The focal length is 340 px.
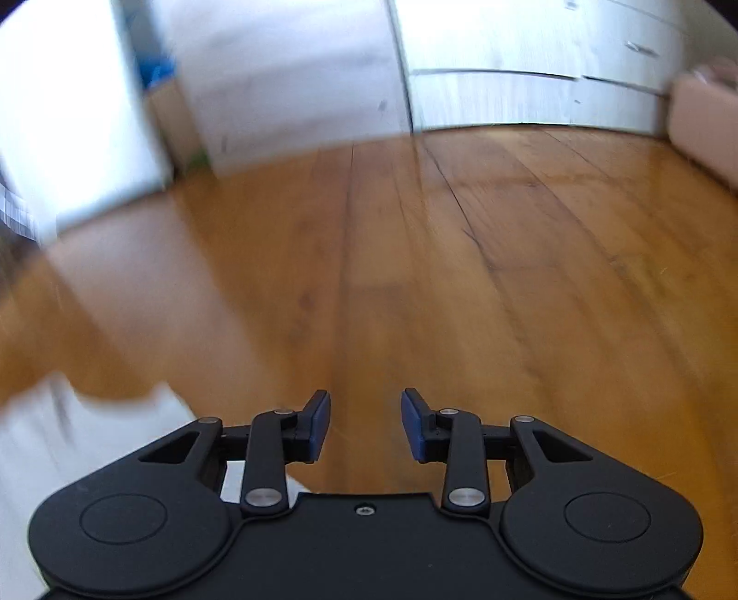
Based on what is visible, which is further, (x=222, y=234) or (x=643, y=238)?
(x=222, y=234)

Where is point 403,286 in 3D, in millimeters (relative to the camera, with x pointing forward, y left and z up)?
(299, -36, 33)

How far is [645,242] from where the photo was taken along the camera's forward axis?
0.281m

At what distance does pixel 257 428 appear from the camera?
3.37 inches

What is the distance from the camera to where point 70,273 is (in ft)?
1.790

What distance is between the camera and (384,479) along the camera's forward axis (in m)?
0.188

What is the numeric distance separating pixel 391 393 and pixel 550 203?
0.315 meters

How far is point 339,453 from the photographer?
0.672ft

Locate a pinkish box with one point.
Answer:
(705,125)

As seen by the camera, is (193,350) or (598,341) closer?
(598,341)

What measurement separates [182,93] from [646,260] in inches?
36.99

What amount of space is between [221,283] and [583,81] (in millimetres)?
798

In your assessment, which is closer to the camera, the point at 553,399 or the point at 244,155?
the point at 553,399

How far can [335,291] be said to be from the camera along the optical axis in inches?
12.33

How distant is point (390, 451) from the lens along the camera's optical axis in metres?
0.200

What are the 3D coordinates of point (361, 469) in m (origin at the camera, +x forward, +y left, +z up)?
(0.195, 0.001, -0.088)

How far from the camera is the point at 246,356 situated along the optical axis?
278 mm

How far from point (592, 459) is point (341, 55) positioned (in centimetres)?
71.1
